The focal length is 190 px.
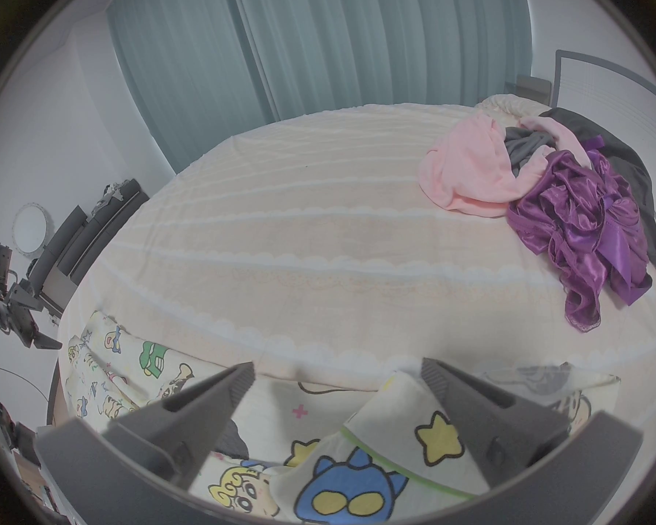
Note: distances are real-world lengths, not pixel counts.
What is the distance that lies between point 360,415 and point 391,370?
0.034 m

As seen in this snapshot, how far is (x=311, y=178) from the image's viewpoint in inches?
11.35

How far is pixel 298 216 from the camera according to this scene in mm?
225

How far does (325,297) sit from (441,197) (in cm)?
16.4

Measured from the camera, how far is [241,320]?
0.482ft

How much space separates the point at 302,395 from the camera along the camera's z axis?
0.094 m

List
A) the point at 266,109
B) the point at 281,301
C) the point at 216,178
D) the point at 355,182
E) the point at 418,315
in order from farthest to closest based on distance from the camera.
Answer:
the point at 266,109, the point at 216,178, the point at 355,182, the point at 281,301, the point at 418,315

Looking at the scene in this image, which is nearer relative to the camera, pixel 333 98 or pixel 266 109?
pixel 333 98

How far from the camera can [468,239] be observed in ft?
0.490

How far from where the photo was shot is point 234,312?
0.154m

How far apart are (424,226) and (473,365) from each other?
0.129 m

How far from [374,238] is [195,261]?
0.737 ft

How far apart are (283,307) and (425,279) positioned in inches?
4.49

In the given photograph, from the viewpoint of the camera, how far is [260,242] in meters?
0.209

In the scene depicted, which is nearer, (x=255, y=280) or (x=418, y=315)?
(x=418, y=315)

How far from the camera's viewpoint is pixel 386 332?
0.117 metres

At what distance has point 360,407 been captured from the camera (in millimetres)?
83

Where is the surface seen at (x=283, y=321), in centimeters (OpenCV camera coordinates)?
(-3.4, 4.5, 13.9)

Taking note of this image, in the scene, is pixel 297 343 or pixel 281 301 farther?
pixel 281 301

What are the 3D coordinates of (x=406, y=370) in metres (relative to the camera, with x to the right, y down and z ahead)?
(0.047, 0.065, 0.099)

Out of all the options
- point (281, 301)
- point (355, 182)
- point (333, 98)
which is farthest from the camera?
point (333, 98)

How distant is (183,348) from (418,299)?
206 mm

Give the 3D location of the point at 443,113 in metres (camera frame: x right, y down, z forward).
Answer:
(0.398, -0.528, 0.493)
